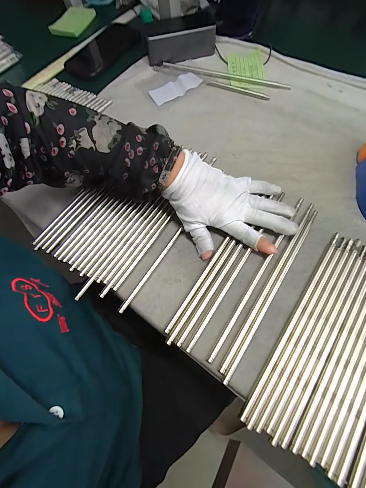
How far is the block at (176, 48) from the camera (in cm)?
43.4
